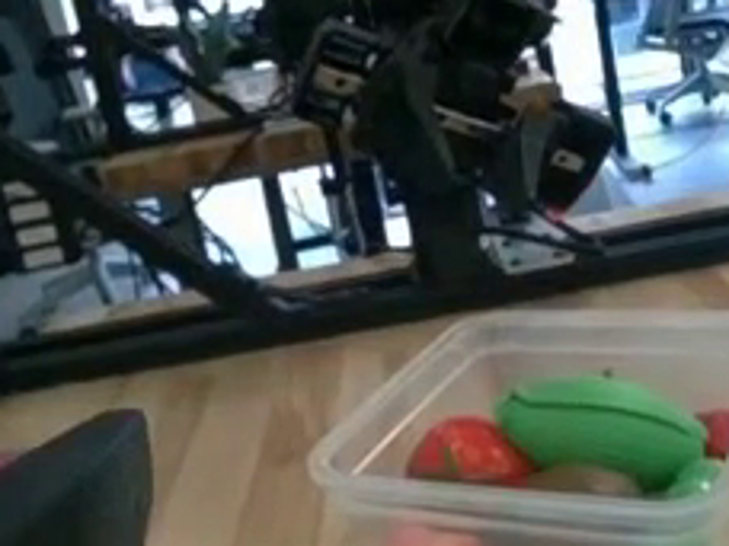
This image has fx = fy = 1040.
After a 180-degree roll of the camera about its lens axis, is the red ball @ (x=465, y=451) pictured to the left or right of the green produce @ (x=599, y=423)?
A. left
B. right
B.
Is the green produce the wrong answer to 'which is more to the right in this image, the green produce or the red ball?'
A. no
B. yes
A.
